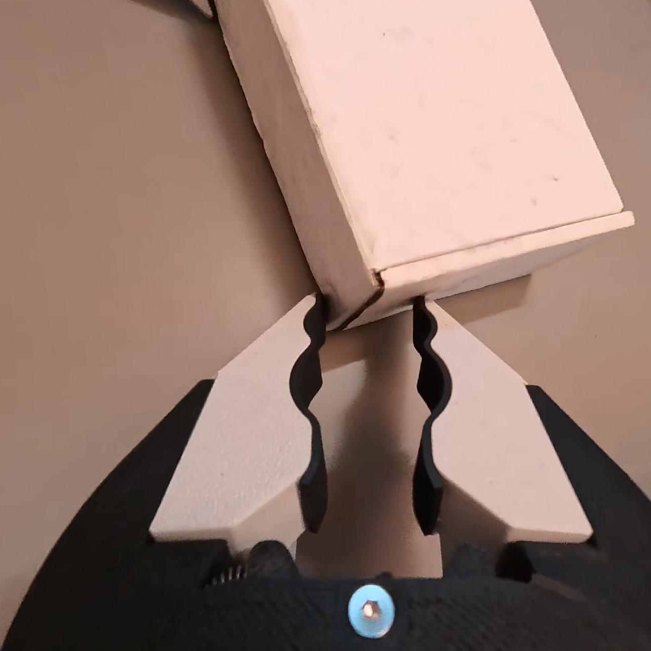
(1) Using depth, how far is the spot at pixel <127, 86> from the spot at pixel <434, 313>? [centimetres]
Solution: 14.8
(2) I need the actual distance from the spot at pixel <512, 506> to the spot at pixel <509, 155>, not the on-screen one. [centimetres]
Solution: 11.0
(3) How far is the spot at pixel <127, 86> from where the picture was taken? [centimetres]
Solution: 16.5
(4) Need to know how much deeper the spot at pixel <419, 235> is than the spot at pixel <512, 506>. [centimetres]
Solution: 4.8
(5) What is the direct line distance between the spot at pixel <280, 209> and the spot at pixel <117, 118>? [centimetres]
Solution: 6.7
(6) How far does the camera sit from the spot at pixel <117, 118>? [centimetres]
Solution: 16.1
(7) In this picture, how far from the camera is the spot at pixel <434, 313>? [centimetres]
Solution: 11.6
